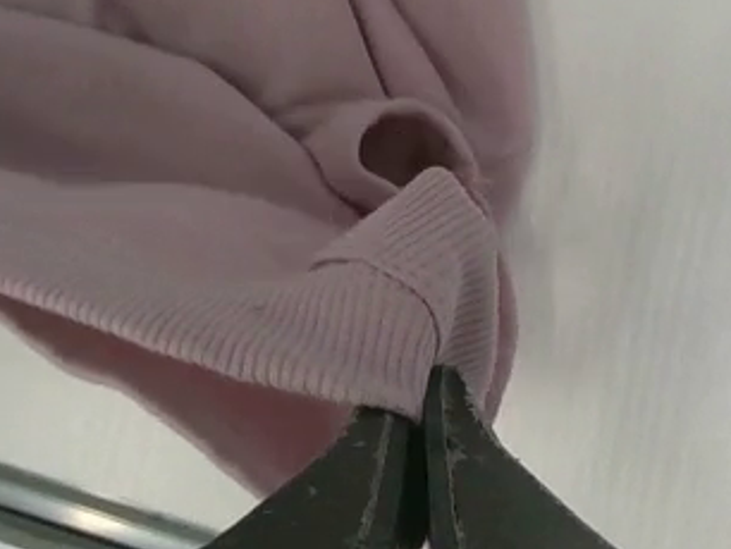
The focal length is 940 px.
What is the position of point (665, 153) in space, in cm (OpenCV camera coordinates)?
(9.7, -3.9, 29.4)

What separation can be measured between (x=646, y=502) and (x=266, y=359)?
21.0cm

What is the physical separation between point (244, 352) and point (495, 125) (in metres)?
0.178

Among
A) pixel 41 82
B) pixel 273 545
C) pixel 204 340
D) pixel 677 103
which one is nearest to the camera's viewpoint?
pixel 273 545

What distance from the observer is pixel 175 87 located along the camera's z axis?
0.302 m

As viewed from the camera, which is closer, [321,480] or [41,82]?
[321,480]

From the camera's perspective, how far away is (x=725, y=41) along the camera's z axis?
0.287 meters

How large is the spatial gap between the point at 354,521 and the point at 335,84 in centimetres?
22.3

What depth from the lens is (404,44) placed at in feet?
0.966

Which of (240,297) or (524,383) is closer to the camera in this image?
(240,297)

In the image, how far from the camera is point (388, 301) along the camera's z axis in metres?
0.141

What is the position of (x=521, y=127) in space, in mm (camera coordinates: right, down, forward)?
(50, -47, 294)

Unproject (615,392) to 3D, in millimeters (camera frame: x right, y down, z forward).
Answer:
(82, 39, 303)

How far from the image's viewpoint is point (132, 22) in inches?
12.46

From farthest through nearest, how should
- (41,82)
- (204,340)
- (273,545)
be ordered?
(41,82) > (204,340) > (273,545)

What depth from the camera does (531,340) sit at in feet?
1.017

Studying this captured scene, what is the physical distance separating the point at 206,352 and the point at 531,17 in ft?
0.682

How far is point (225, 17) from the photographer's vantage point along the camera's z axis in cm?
30.1

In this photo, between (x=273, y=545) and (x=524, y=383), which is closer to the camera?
(x=273, y=545)

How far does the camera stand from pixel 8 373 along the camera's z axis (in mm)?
367

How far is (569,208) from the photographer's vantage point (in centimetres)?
30.4

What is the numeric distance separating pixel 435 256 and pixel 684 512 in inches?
7.55

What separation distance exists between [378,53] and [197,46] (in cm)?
6.0
